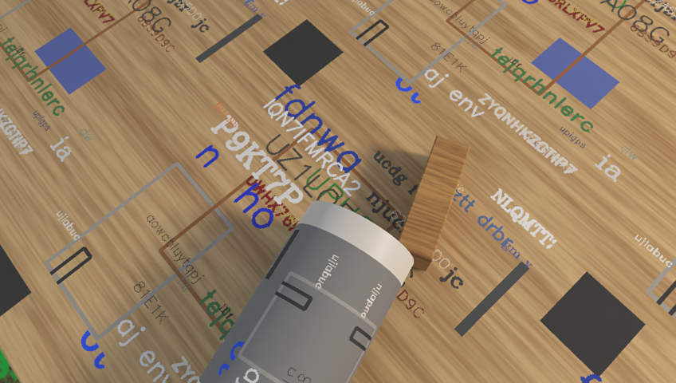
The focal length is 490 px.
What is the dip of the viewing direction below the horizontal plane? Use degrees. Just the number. 69
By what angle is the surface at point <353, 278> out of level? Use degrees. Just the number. 22
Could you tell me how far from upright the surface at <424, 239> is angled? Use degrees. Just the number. 90
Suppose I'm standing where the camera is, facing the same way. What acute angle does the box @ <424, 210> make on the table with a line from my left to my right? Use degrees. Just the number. 68
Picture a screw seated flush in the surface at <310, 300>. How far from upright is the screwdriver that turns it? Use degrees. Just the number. 1
